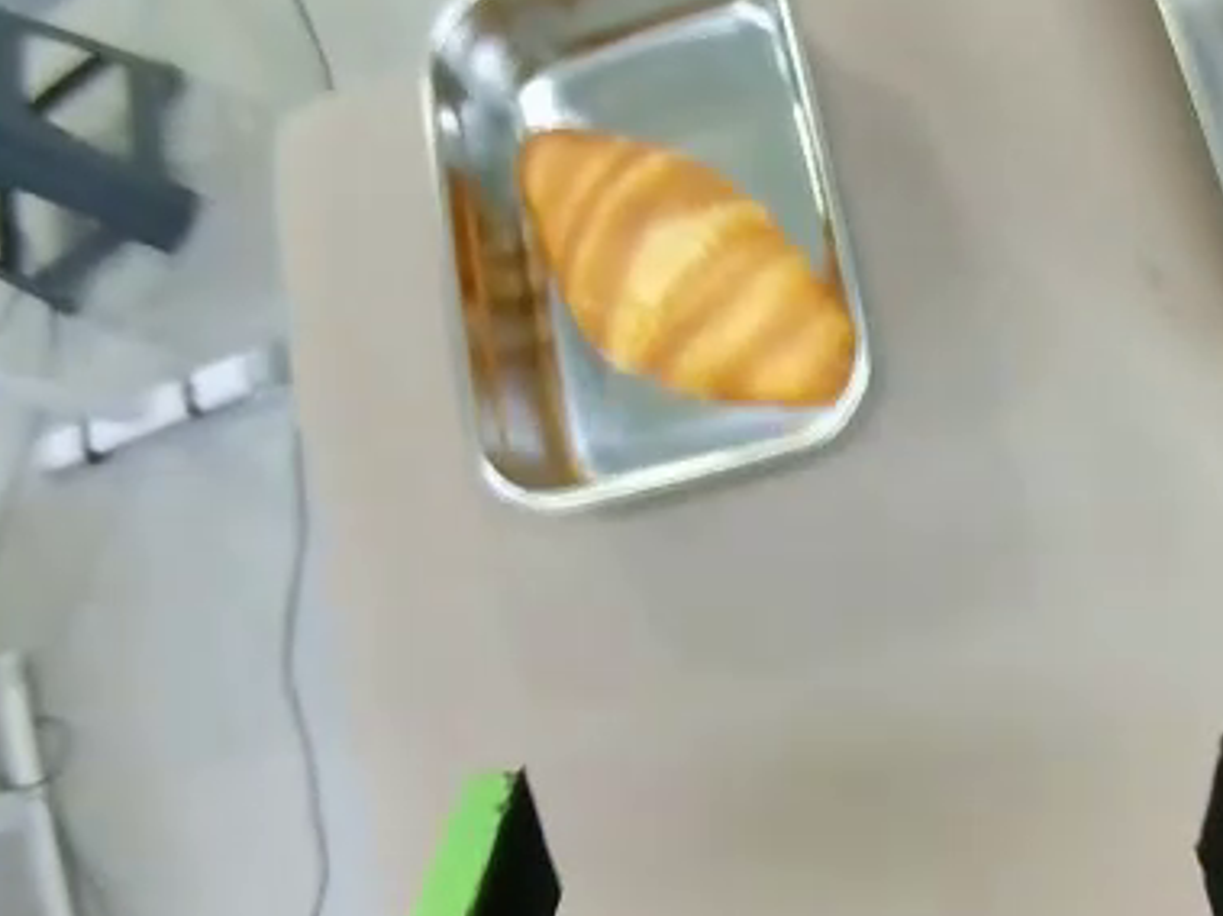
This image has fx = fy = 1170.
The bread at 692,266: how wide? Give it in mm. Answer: Somewhere near 67 mm.
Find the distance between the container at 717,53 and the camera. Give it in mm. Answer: 397 mm or so.
